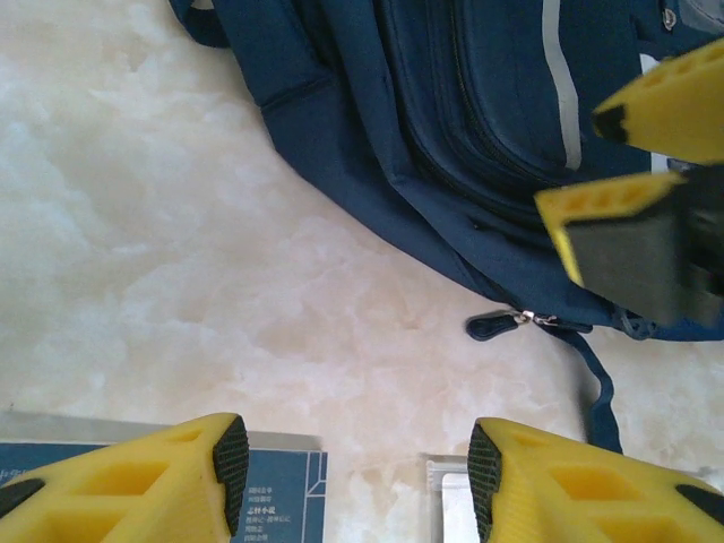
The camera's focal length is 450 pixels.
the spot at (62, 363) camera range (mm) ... 171
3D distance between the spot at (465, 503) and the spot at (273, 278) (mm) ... 144
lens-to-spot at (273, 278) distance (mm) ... 215
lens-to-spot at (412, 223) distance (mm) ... 229
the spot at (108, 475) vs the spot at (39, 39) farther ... spot at (39, 39)
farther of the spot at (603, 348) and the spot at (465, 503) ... spot at (603, 348)
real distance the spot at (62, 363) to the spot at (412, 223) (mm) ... 166
